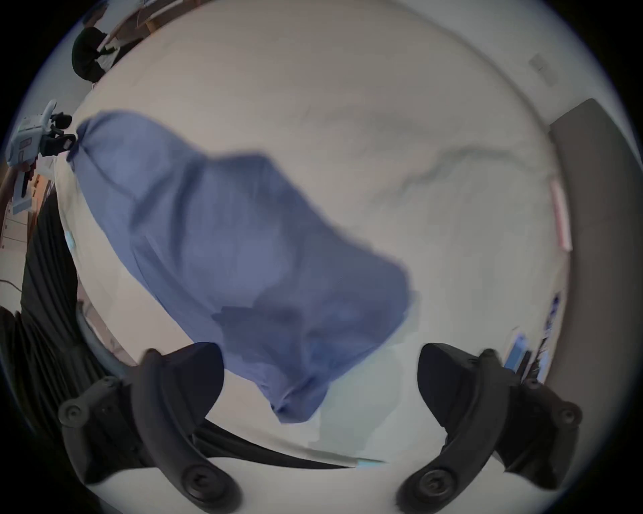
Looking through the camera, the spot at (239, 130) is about 0.156 m away.
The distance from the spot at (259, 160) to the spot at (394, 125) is 0.156 m.
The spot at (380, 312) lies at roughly 0.165 m from the camera.
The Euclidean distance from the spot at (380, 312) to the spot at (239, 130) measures 0.230 m.
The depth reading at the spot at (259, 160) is 0.159 m.
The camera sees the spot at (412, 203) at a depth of 0.171 m.
